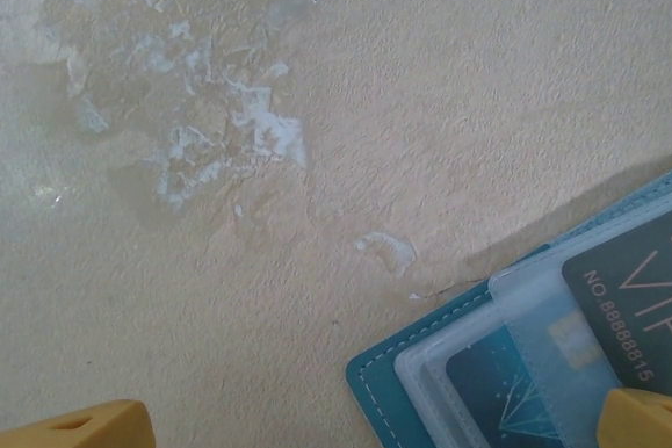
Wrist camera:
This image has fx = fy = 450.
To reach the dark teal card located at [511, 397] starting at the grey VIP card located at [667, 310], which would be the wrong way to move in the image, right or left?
right
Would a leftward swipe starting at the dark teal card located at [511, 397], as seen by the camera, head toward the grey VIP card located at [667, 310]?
no
